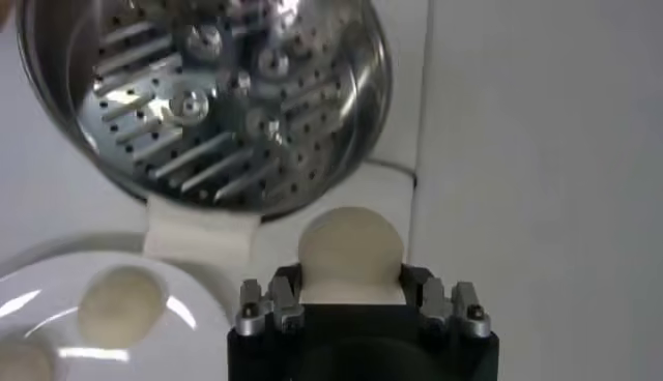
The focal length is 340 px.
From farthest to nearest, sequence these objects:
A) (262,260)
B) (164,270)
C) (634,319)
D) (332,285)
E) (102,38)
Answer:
(634,319)
(262,260)
(164,270)
(102,38)
(332,285)

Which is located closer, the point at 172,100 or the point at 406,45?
the point at 172,100

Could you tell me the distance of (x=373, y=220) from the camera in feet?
0.756

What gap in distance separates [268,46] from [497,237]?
0.504 metres

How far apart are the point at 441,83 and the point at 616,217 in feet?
1.680

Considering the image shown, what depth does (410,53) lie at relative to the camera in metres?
0.661

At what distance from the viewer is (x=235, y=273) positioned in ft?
1.527

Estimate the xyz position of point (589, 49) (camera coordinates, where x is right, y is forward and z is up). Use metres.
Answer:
(0.530, 0.699, 0.297)

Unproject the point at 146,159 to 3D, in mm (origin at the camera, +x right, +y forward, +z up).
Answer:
(-179, 321, 30)

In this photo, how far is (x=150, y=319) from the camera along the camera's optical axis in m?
0.411

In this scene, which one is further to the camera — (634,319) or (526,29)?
(634,319)

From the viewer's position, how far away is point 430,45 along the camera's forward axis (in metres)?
0.686

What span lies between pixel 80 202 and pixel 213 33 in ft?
0.881

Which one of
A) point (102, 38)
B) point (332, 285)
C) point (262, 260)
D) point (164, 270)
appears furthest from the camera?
point (262, 260)

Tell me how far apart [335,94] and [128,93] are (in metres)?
0.209

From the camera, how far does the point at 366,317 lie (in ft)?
0.510

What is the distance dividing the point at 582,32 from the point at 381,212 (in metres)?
0.577

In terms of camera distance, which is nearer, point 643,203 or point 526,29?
point 526,29

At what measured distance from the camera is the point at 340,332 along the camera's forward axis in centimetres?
14.6

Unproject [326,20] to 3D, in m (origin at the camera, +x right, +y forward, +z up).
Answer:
(-0.009, 0.367, 0.187)

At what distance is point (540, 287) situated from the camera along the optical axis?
645 mm

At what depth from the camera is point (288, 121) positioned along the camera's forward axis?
0.374 metres

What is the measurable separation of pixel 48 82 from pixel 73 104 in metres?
0.041
